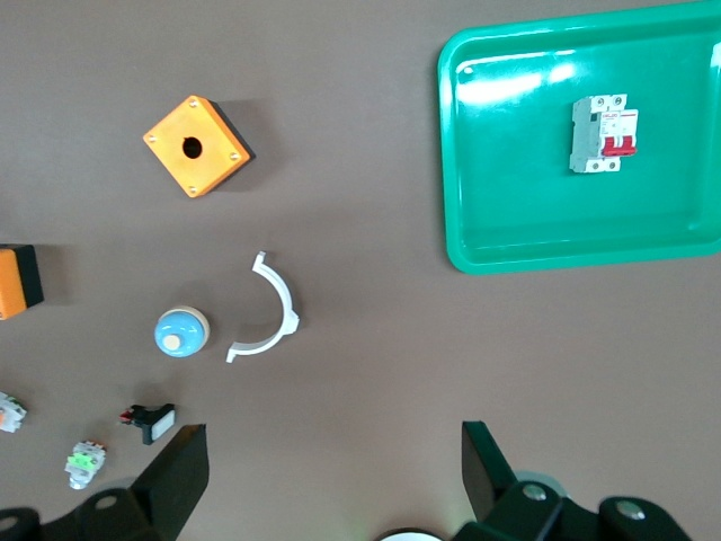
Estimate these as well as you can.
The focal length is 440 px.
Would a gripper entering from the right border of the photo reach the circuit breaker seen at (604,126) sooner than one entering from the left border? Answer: yes
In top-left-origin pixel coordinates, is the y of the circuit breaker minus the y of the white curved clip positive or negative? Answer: negative
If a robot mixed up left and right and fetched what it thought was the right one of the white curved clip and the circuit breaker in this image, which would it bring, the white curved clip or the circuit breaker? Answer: the white curved clip
